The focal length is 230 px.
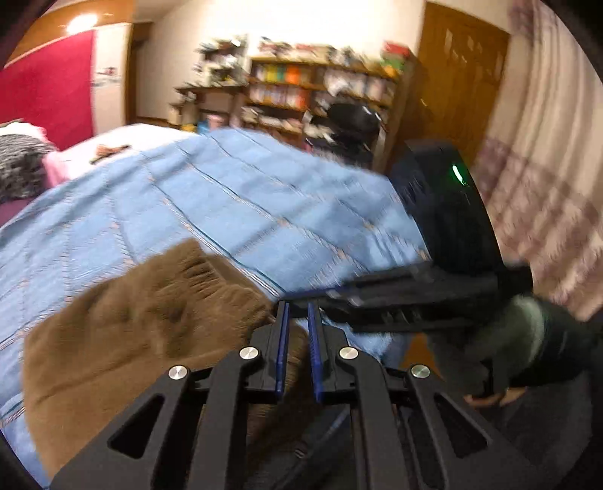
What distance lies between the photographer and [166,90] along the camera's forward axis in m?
3.093

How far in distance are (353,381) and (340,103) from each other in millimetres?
1930

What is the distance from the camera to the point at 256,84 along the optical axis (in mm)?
2129

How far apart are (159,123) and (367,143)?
4.152 metres

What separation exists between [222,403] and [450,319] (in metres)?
0.098

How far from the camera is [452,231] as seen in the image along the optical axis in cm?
10.6

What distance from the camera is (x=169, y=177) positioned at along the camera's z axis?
0.526m

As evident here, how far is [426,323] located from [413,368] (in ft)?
0.112

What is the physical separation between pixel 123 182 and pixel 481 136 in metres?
2.392

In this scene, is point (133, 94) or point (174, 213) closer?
point (174, 213)

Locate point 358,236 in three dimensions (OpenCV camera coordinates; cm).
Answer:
(10.9, -2.2, 41.1)

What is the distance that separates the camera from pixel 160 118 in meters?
3.608

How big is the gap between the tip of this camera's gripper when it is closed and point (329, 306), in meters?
0.018

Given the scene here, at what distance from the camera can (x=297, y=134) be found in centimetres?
214.9

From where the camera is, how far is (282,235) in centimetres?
39.2

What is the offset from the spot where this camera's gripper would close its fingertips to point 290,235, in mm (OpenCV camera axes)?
(-14, -57, 262)

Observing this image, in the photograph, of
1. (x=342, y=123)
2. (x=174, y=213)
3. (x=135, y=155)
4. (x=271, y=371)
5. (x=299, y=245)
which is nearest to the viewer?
(x=271, y=371)

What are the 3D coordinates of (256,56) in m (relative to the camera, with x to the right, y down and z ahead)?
(-0.458, -2.090, 1.853)

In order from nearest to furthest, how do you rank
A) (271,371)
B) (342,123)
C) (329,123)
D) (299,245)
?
1. (271,371)
2. (299,245)
3. (342,123)
4. (329,123)

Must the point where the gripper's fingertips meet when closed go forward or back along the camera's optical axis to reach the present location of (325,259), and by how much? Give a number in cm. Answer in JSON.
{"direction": "forward", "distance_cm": 22.3}

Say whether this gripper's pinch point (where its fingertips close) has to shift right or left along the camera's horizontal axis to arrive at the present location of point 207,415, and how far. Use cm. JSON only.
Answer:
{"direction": "left", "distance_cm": 2.4}

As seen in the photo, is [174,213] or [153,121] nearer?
[174,213]

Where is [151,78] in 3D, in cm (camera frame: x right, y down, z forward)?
(-312.4, -361.0, 318.2)

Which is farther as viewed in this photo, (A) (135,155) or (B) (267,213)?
(A) (135,155)

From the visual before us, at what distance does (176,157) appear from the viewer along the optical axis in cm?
59.4

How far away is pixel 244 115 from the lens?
230.7 cm

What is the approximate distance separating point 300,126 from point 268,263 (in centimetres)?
221.4
